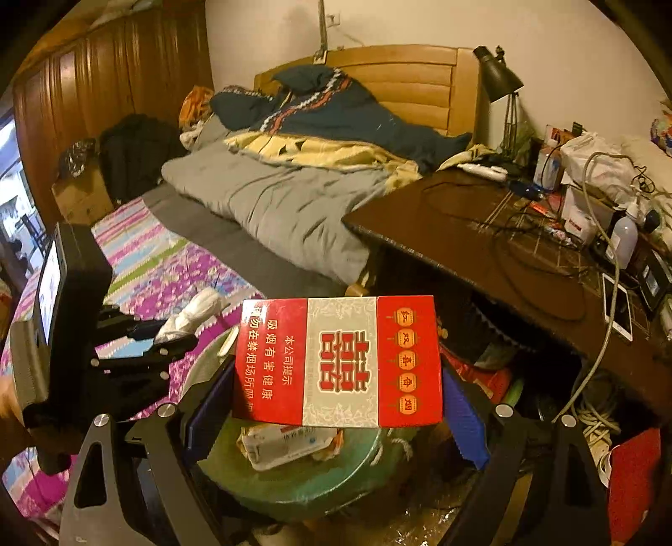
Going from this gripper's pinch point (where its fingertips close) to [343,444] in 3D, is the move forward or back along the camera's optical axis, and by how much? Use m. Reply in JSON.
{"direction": "forward", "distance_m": 0.156}

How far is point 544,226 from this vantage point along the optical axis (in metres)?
0.402

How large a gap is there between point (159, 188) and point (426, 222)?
60.15 inches

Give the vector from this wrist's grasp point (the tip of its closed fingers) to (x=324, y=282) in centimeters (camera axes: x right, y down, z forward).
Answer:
(-2.2, -4.3, 35.5)

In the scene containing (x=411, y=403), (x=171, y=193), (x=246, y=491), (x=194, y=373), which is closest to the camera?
(x=411, y=403)

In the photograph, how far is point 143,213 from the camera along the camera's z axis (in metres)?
0.914

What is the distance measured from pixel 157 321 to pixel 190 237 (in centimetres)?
57.2

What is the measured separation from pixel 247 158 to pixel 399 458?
0.987 meters

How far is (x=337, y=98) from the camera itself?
2.715 feet

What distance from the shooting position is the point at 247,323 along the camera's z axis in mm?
112

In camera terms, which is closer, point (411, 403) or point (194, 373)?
point (411, 403)

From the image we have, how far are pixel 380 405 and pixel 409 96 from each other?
113.1 cm

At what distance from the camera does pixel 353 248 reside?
450 millimetres

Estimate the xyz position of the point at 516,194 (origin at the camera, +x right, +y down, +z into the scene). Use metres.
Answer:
(0.477, -0.242, 0.525)

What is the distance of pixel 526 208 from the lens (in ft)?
1.525

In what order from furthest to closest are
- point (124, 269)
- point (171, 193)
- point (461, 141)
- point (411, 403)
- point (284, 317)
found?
1. point (171, 193)
2. point (461, 141)
3. point (124, 269)
4. point (284, 317)
5. point (411, 403)

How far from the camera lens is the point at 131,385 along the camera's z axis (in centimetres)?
12.3

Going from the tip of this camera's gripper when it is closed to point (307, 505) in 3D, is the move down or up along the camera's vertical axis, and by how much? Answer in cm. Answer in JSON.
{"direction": "down", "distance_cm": 16.8}

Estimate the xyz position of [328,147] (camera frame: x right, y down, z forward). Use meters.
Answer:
(-0.021, -0.418, 0.696)

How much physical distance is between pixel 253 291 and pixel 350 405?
1.325 ft

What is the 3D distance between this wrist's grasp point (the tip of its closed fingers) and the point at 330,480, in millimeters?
164

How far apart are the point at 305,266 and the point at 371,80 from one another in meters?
0.983

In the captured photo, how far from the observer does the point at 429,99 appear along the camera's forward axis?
766 mm

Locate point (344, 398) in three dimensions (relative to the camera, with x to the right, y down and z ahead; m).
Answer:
(0.003, 0.044, 0.095)

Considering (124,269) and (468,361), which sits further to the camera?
(124,269)

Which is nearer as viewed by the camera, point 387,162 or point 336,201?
point 336,201

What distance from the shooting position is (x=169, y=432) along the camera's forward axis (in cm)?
6.0
